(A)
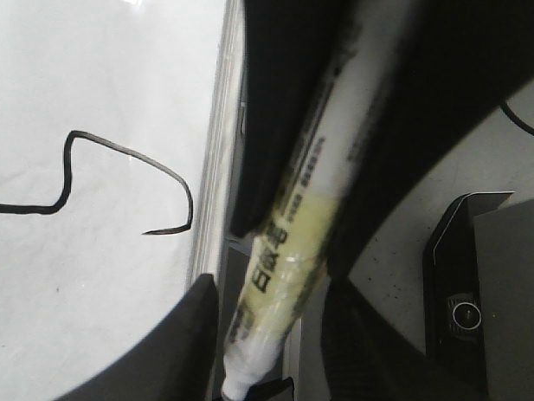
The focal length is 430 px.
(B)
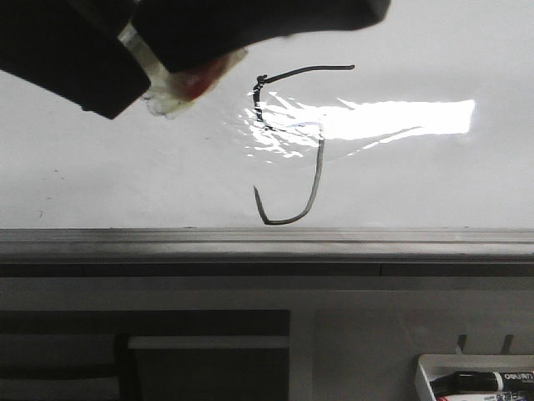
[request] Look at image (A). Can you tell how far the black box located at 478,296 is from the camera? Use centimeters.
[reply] Approx. 81.8cm.
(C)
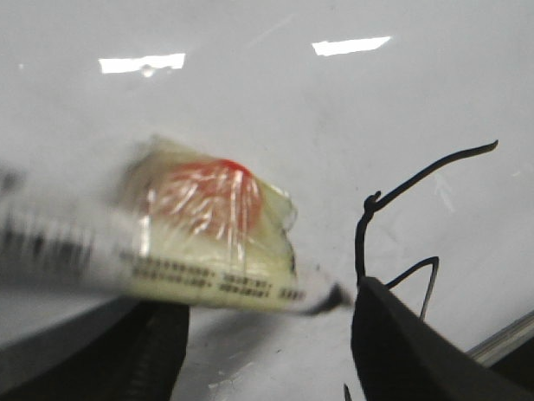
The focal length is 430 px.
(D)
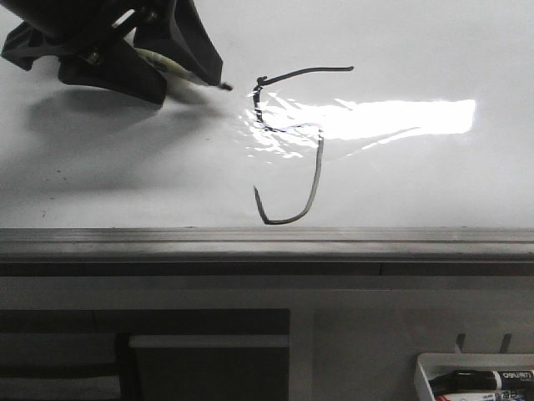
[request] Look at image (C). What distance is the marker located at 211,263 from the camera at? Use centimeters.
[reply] Approx. 9.3cm.
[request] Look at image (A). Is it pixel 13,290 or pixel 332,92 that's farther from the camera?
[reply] Pixel 13,290.
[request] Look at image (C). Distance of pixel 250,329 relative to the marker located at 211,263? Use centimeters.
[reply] Approx. 6.3cm.
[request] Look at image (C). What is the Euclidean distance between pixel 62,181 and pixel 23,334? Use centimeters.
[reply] Approx. 4.1cm.
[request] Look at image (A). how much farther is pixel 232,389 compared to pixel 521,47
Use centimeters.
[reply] Approx. 6.1cm.
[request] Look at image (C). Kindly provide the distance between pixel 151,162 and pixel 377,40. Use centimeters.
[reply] Approx. 7.5cm.
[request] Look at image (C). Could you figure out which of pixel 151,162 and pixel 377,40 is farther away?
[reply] Pixel 377,40.
